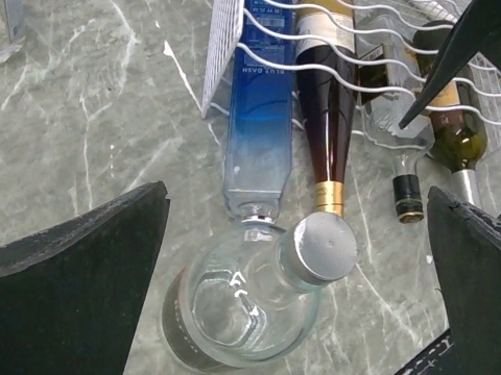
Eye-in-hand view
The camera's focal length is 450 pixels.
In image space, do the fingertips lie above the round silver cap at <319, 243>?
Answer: Yes.
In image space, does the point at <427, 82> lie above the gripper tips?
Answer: Yes.
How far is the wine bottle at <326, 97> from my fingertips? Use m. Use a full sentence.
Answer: From the fingertips, the distance to the wine bottle at <326, 97> comes to 0.358 m.
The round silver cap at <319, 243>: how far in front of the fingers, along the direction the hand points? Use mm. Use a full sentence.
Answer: Along the tool axis, the round silver cap at <319, 243> sits beyond the tool tip by 14 mm.
